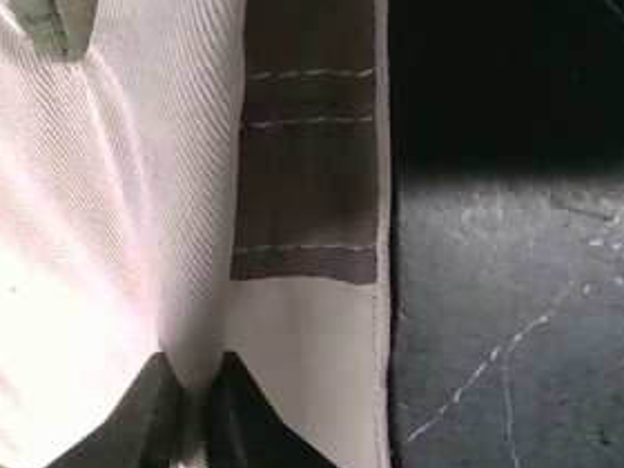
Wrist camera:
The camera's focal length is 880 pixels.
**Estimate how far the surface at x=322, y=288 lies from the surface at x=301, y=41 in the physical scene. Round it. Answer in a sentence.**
That's roughly 2 in.

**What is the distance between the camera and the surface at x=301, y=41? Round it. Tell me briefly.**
Close to 5 in.

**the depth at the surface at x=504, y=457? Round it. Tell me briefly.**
7 in, roughly.

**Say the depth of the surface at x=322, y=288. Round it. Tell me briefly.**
Close to 6 in.

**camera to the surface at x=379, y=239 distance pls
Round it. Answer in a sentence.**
Its depth is about 6 in.

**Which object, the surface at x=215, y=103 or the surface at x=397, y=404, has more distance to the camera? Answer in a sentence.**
It's the surface at x=397, y=404.

